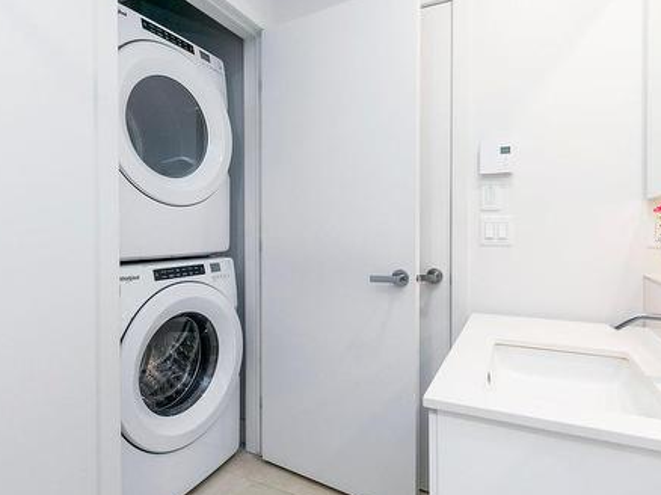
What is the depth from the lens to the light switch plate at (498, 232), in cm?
148.2
